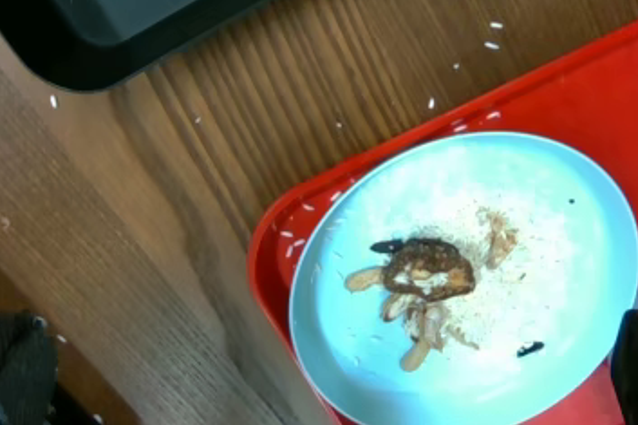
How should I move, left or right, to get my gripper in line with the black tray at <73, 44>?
Left
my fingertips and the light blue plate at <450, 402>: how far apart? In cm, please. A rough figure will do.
About 28 cm
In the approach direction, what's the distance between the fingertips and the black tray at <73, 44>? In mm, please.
About 168 mm
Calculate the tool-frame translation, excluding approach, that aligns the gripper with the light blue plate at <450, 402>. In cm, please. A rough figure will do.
7 cm right and 21 cm down
